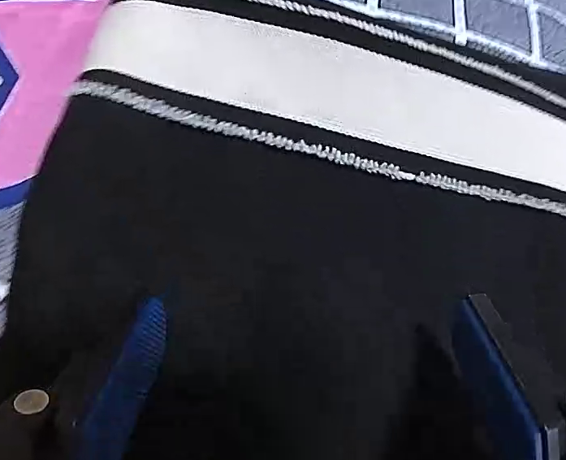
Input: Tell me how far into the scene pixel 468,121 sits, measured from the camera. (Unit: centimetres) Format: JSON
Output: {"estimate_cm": 14.6}
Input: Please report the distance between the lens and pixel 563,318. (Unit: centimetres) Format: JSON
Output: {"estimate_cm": 13.4}
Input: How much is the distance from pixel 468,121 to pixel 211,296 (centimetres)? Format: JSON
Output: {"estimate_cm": 9.3}
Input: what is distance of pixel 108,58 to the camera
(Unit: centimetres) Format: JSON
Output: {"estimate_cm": 13.6}
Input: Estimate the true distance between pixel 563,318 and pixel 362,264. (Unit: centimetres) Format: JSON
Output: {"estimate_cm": 6.6}
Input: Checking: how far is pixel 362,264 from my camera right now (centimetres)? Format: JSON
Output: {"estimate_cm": 13.3}
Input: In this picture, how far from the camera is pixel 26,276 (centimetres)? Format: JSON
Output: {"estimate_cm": 12.1}
